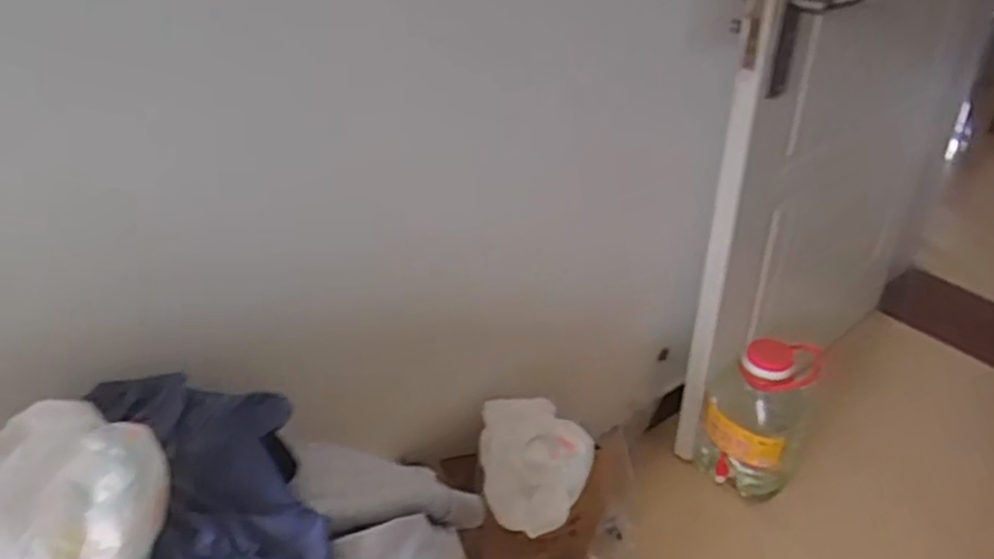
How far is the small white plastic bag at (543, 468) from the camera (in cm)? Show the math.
Edge pixels: (534, 397), (534, 538)
Actual span ≈ 20.7 cm
Span in pixels = 538 - 397 = 141 px
Focal length ≈ 770 px
Depth = focal length × actual span / span in pixels = 770 × 20.7 / 141 = 113.0 cm
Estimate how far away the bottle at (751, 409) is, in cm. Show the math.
Edge pixels: (788, 342), (743, 497)
Actual span ≈ 29.7 cm
Span in pixels = √((788 - 743)² + (497 - 342)²) = 161 px
Depth = focal length × actual span / span in pixels = 770 × 29.7 / 161 = 142.0 cm
